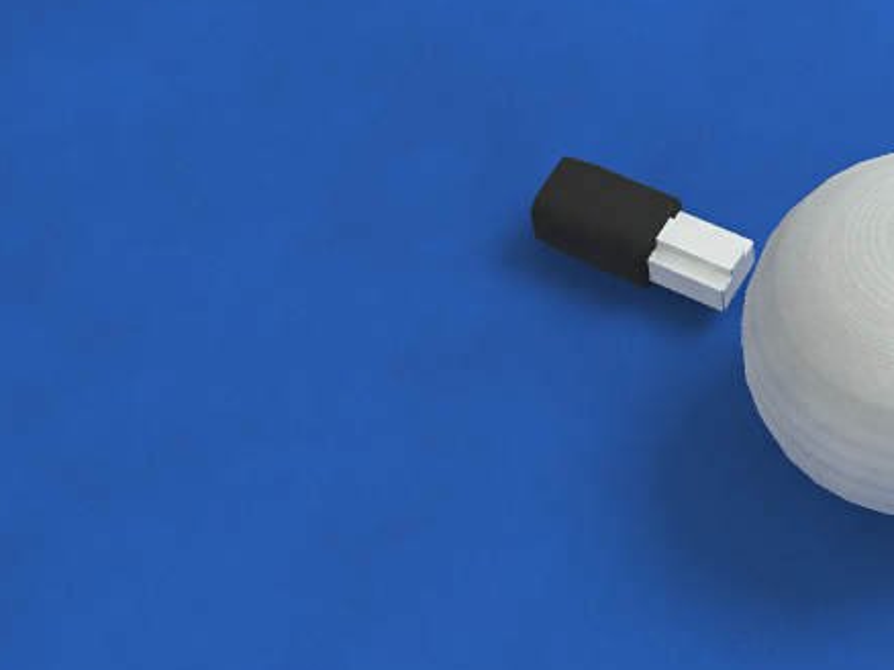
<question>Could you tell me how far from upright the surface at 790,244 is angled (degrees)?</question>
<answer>40</answer>
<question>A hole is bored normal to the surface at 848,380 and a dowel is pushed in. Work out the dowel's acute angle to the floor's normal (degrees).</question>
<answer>50</answer>
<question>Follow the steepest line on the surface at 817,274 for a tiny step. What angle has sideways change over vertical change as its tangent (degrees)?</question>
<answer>54</answer>
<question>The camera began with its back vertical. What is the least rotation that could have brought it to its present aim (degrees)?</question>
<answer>57</answer>
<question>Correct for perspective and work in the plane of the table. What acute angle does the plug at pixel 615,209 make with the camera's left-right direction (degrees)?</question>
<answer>33</answer>
